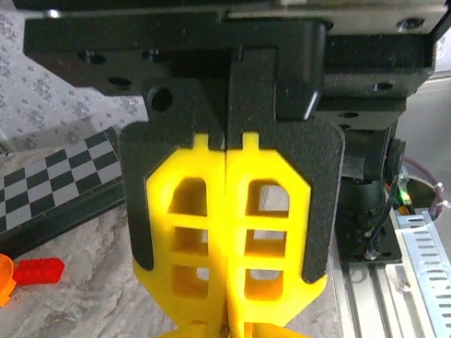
In this picture, how far from the camera is the red block near 33,272 in centimeters? 50.8
In this picture, how far from the camera is the black-and-white chessboard near 11,215 in centimeters? 57.3
Ignore everything else; how wide is the red block near 33,272 in centimeters? 3.5
Work out how long the red block near 33,272 is. (Unit: centimeters) 7.3
